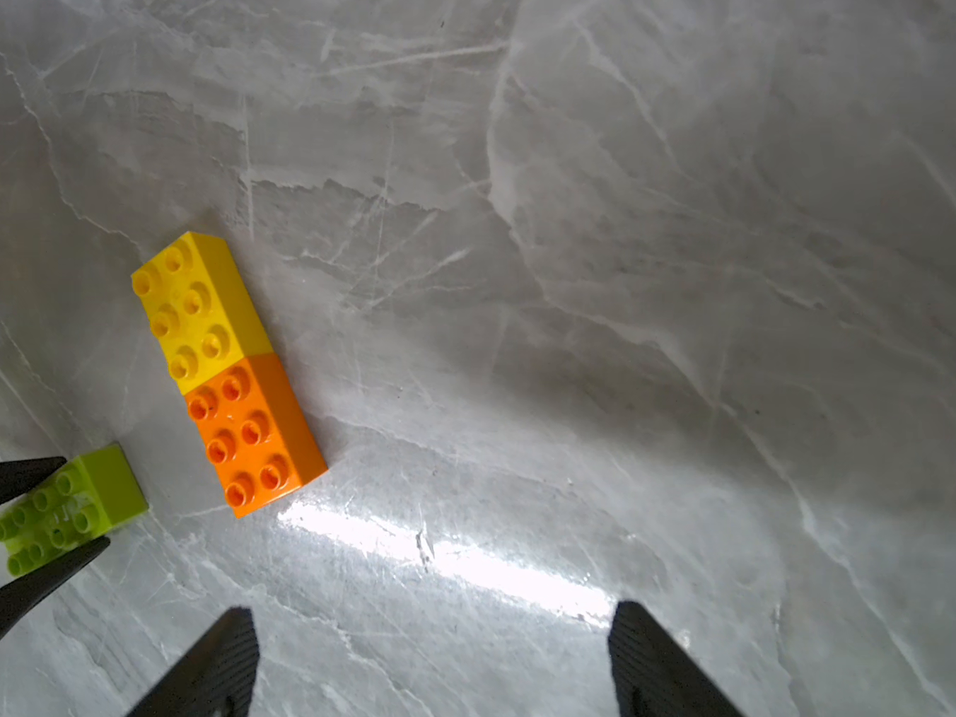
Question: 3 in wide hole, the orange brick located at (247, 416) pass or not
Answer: yep

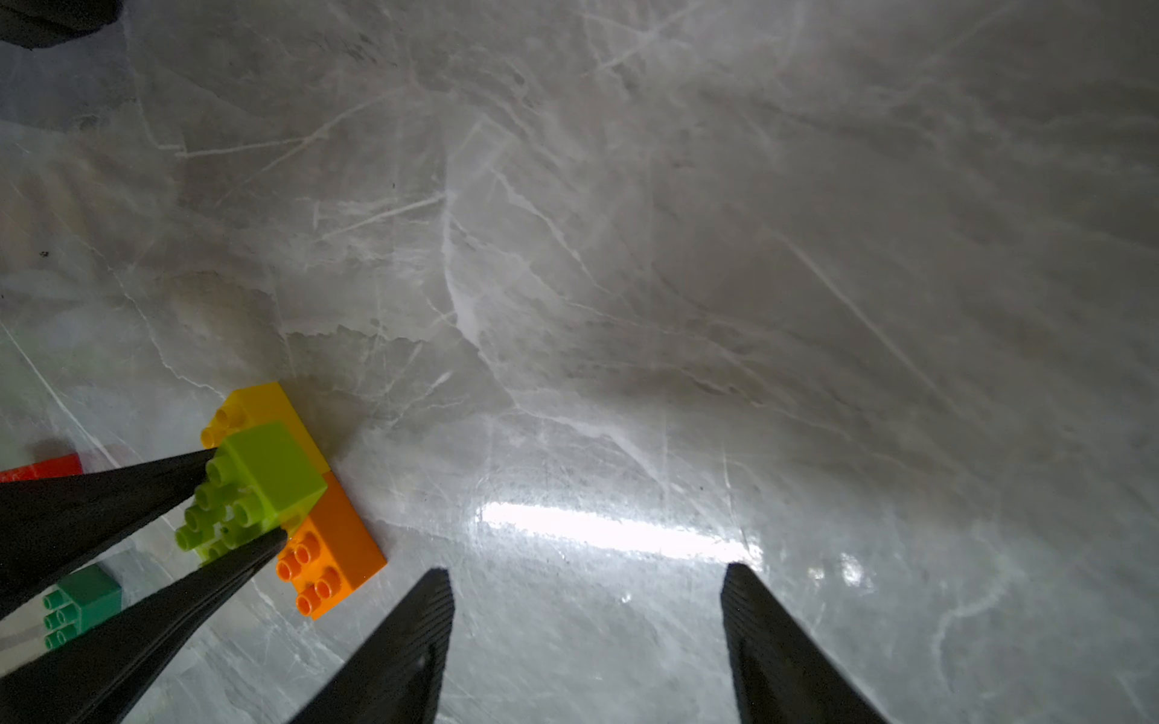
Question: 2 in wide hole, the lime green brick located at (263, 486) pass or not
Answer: yep

